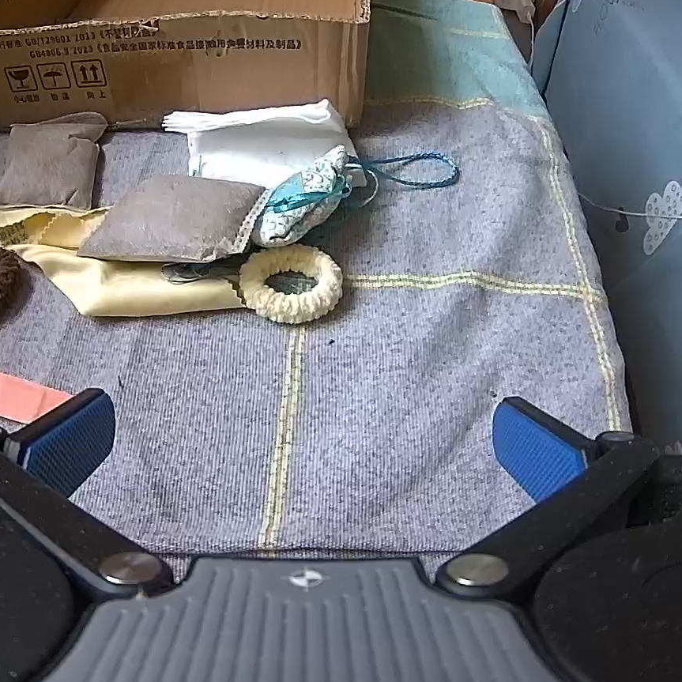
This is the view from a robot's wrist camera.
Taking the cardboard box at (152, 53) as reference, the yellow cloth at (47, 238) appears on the left side in the photo.
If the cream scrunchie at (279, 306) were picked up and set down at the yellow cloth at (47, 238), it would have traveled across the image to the left.
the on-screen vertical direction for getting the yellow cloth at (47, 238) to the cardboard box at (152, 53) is up
